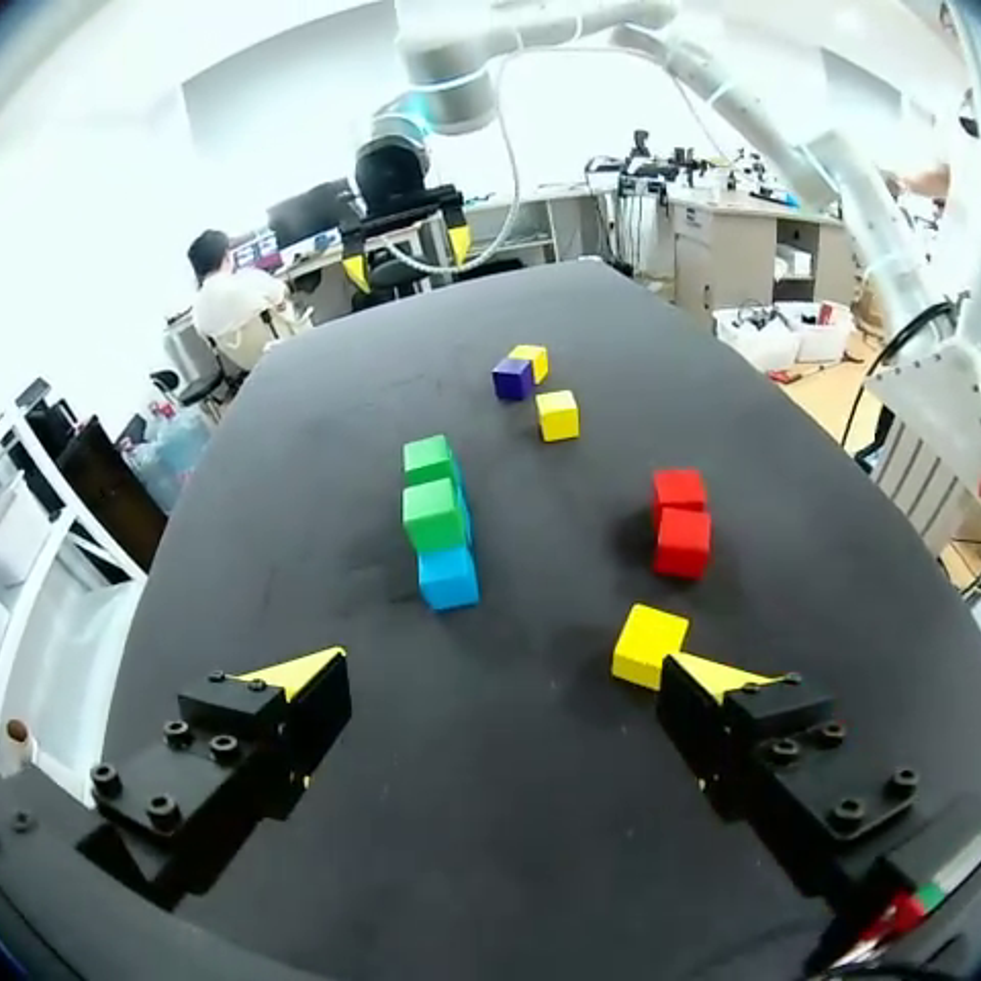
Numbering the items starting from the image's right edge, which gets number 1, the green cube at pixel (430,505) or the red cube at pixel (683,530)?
The red cube.
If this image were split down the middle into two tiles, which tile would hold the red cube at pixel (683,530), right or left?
Right.
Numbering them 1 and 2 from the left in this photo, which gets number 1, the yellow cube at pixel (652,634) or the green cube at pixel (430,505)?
The green cube.
